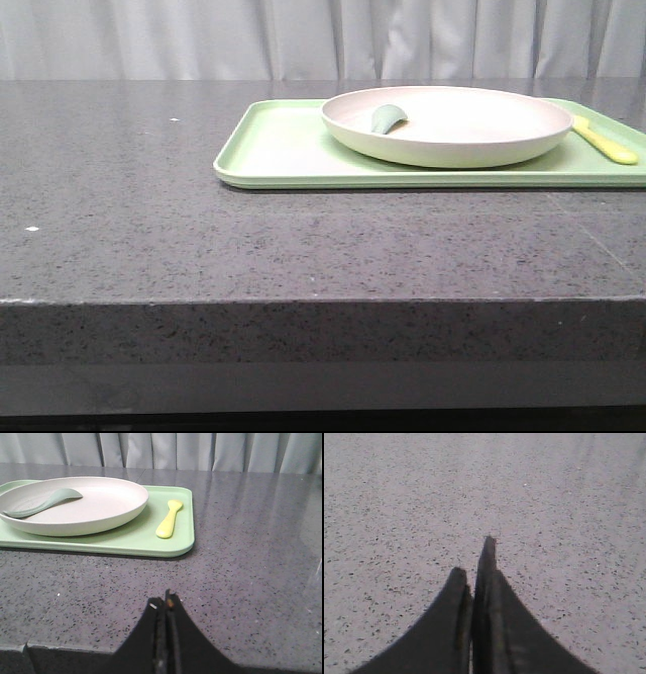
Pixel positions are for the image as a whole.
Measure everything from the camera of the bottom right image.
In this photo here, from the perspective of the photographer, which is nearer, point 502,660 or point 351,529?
point 502,660

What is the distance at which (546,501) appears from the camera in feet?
1.17

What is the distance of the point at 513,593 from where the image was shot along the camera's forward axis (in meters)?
0.10

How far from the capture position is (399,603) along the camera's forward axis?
0.745 feet

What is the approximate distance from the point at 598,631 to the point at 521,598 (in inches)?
1.83

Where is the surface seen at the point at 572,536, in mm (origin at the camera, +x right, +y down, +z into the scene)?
(69, -13, 305)

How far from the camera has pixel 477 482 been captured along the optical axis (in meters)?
0.38

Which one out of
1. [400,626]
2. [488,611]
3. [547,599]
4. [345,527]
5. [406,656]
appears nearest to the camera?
[406,656]

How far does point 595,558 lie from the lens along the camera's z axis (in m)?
0.28

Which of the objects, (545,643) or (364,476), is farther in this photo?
(364,476)

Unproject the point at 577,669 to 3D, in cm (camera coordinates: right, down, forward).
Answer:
(1.6, 2.0, 7.1)

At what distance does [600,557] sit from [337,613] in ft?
0.59

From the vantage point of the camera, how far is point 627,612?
0.776 feet

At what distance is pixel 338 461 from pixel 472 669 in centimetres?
35.0

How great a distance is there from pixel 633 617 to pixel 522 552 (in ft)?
0.28

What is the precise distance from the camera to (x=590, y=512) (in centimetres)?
34.2

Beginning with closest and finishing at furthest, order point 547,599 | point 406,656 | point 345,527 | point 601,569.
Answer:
point 406,656
point 547,599
point 601,569
point 345,527

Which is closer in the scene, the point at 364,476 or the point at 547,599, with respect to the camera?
the point at 547,599

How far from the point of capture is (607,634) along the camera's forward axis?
22.1cm

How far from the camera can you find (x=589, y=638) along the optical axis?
0.22 m

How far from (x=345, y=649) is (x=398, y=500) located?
0.17 m

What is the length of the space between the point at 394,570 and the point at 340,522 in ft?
0.26

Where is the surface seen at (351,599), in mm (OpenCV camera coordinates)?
(-77, 26, 227)
